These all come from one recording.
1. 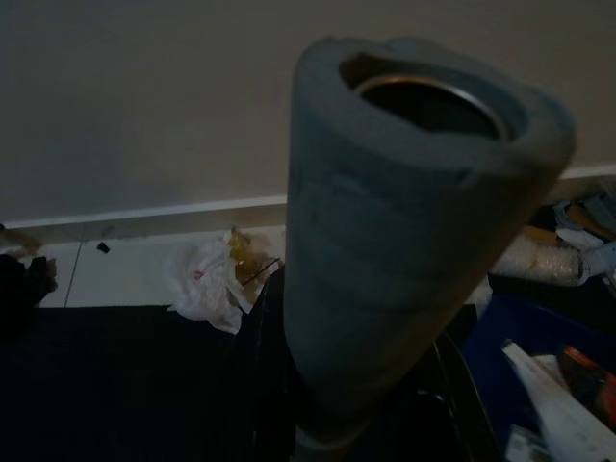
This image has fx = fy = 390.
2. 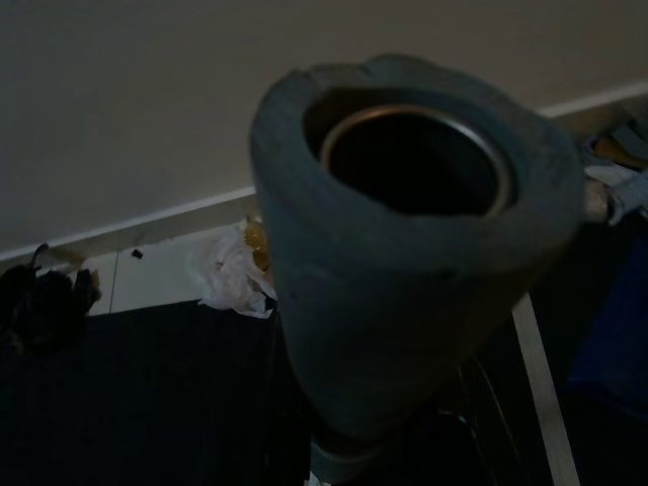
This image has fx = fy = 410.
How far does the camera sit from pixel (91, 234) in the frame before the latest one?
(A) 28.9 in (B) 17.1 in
A

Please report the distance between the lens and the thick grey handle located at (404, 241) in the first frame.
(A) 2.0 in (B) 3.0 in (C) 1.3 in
A

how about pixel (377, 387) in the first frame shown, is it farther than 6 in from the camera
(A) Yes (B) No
B

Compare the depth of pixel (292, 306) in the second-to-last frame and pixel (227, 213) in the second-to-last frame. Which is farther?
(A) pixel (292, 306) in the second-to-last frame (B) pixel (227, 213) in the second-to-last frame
B

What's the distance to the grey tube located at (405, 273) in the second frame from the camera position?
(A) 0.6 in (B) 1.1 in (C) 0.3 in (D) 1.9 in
D

